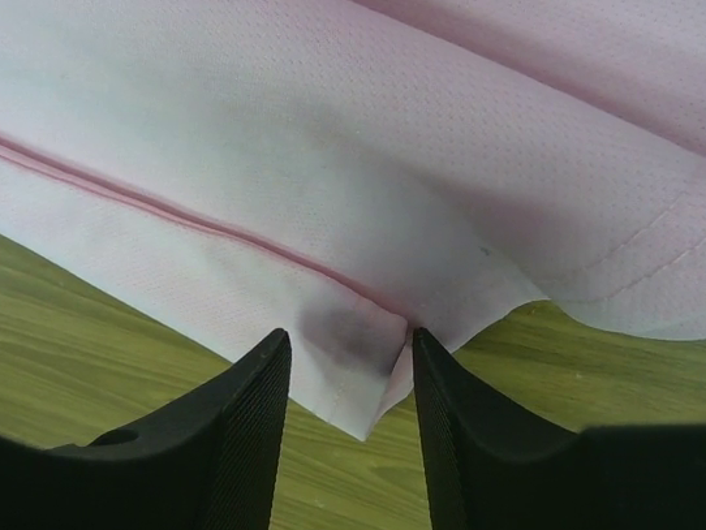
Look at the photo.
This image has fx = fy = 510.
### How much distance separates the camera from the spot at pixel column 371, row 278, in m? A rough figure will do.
0.14 meters.

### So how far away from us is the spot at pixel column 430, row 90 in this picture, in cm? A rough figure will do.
10 centimeters.

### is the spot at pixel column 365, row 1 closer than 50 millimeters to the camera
No.

